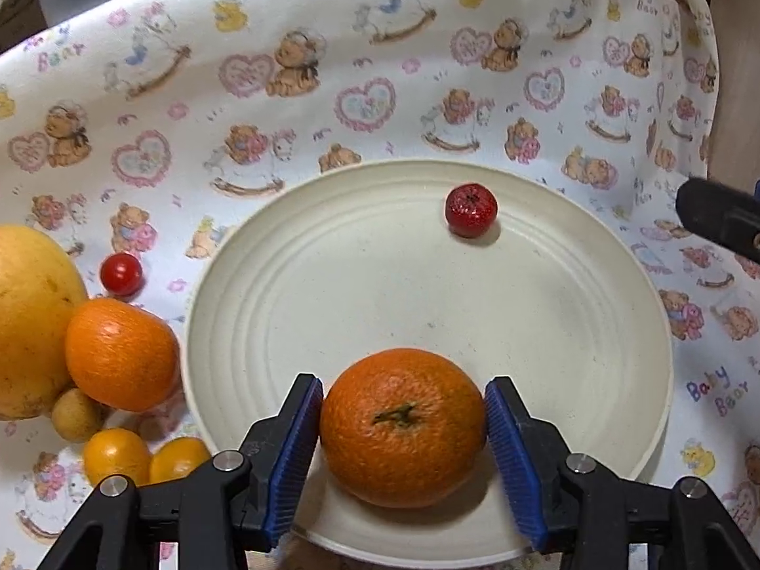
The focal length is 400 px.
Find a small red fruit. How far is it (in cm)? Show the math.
Location: (470, 209)
Opposite edges: (471, 182), (471, 239)
Size in pixels = 239 - 182 = 57 px
Real size ≈ 2.9 cm
Distance from the camera = focal length · real size / size in pixels = 400 · 2.9 / 57 = 20.4 cm
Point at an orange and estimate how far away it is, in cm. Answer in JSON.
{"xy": [401, 426], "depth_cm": 10.0}
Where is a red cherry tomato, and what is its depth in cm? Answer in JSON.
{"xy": [120, 275], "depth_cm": 17.5}
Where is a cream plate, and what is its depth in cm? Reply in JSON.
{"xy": [566, 315], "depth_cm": 17.0}
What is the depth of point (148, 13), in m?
0.131
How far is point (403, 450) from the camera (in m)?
0.097
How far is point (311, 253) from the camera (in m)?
0.194
